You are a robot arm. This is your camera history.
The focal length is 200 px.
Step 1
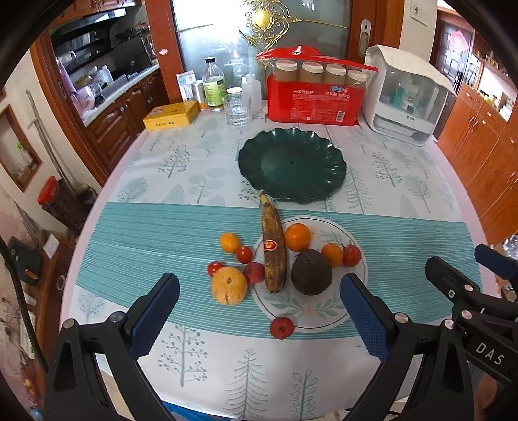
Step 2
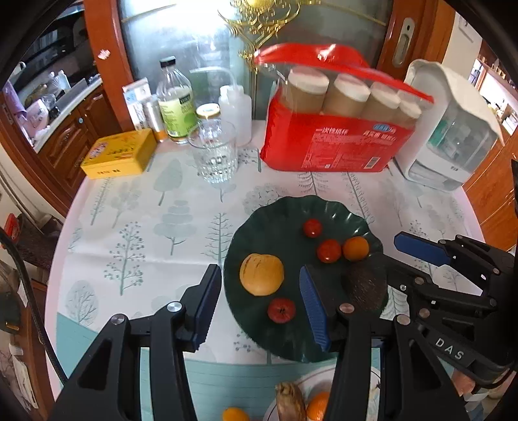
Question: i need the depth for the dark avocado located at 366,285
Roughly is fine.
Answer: about 8 in

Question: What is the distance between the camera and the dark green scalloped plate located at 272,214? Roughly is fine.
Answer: about 12 in

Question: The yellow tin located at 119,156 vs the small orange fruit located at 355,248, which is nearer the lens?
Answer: the small orange fruit

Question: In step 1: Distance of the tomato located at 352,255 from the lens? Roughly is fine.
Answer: about 12 in

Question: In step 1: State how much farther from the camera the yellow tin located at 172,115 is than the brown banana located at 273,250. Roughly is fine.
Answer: about 10 in

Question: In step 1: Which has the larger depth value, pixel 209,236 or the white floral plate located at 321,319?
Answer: pixel 209,236

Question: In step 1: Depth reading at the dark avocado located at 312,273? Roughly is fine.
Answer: about 10 in

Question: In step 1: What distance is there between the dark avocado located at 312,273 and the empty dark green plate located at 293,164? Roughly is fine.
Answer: about 11 in

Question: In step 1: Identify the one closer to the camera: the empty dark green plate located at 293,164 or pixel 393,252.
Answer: pixel 393,252

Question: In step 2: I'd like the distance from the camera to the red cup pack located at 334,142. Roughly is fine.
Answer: about 12 in

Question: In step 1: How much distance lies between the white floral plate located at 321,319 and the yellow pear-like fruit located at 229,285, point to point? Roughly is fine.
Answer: about 6 in

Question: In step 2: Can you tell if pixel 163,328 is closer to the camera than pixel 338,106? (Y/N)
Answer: Y

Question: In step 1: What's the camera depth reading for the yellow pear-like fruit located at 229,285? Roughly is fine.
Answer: about 10 in

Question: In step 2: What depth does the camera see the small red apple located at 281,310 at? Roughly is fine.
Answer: about 9 in

